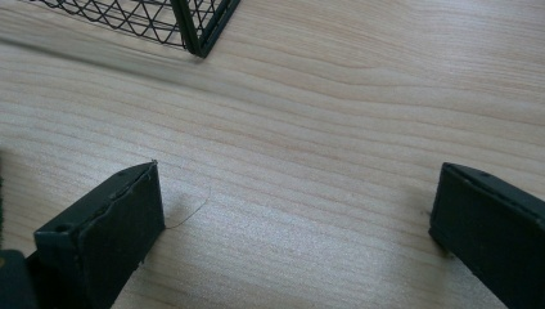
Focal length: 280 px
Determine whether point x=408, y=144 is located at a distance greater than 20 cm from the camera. no
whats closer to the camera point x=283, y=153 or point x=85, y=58 point x=283, y=153
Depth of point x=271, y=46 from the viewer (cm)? approximately 13.4 cm
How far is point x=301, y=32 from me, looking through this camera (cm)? approximately 13.8 cm
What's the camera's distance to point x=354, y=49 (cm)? approximately 13.3 cm
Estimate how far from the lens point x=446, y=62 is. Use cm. approximately 12.9 cm
